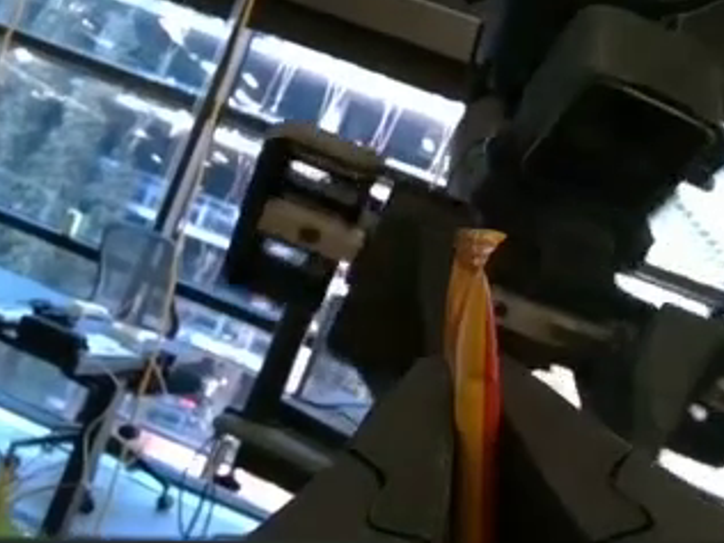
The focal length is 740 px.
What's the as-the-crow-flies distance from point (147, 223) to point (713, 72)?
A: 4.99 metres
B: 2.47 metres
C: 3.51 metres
C: 3.51 metres
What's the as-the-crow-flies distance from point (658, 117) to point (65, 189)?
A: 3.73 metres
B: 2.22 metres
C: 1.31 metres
A: 3.73 metres
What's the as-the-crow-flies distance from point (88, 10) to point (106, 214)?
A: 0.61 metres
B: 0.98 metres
B: 0.98 metres
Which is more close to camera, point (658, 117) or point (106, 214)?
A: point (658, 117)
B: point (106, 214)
A: point (658, 117)
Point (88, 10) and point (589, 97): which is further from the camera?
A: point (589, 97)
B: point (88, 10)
B: point (88, 10)
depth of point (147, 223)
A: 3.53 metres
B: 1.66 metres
A: 3.53 metres
